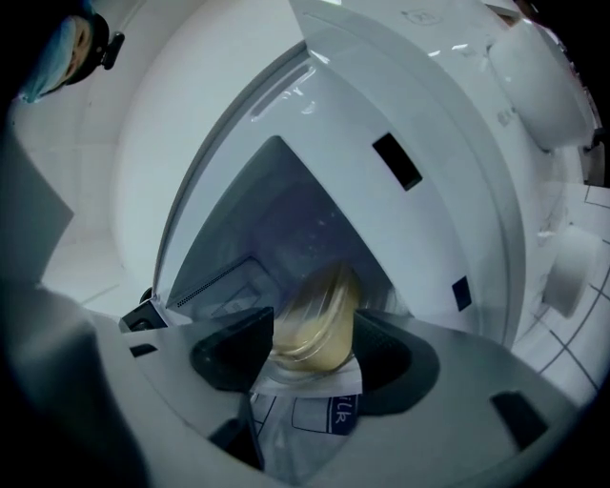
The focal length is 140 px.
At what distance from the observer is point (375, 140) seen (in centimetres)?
4.7

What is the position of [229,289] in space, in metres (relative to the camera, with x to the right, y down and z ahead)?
(-0.180, 0.110, 0.294)

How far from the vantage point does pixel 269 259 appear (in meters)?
0.405

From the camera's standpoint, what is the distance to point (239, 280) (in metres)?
0.332

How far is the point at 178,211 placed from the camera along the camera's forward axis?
8.4 centimetres

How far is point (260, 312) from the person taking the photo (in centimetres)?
8.1

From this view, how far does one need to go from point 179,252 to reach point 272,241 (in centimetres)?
29.2

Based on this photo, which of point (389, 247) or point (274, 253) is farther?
point (274, 253)

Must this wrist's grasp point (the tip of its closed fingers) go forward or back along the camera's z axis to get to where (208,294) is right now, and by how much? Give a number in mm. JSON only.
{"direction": "forward", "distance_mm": 131}

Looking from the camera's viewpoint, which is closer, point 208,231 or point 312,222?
point 208,231

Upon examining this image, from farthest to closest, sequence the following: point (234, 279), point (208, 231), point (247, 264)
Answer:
point (247, 264) → point (234, 279) → point (208, 231)

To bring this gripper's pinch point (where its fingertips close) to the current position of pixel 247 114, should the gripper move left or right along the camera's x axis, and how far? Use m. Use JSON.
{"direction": "left", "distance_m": 0.023}

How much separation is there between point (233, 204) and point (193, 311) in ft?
0.765

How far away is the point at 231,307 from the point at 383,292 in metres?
0.303

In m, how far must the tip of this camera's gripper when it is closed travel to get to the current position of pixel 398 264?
0.080

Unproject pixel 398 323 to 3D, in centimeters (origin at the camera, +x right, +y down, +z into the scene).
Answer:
(4.6, 4.2, 6.0)

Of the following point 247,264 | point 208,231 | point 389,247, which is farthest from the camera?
point 247,264

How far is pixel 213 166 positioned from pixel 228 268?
0.935ft

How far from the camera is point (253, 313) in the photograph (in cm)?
7.6

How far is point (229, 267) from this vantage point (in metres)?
0.302

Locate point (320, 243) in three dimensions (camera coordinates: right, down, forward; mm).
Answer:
(31, 7, 353)

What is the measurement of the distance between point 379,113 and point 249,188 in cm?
7.9

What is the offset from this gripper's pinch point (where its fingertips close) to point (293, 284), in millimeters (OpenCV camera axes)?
(-36, 73, 295)

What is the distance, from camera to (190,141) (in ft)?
1.342

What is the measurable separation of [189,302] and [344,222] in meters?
0.343

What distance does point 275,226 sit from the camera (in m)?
0.363

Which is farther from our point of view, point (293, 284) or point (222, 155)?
point (293, 284)
